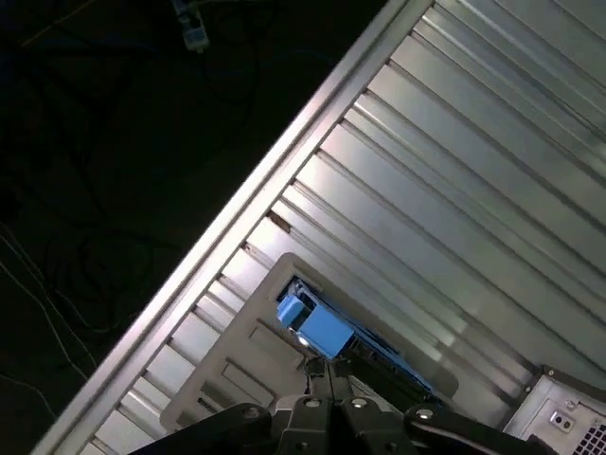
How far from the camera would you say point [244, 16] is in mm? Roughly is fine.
1216 millimeters
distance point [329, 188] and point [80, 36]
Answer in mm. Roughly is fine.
1236 millimeters
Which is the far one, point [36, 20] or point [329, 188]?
point [36, 20]
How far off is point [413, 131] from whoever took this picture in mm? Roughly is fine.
382 millimeters
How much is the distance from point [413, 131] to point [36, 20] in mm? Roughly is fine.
1370 millimeters
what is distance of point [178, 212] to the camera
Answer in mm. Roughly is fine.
1184 millimeters
